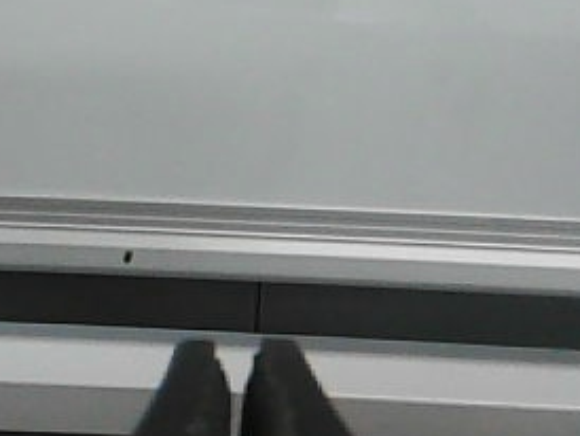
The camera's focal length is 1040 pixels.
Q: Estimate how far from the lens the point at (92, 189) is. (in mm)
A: 279 millimeters
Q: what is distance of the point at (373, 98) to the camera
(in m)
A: 0.265 meters
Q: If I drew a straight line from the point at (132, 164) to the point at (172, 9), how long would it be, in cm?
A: 4.6 centimeters
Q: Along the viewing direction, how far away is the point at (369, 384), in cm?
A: 26.1 centimeters
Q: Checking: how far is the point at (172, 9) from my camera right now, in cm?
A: 25.1 centimeters
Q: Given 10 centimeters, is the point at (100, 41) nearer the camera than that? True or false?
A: false
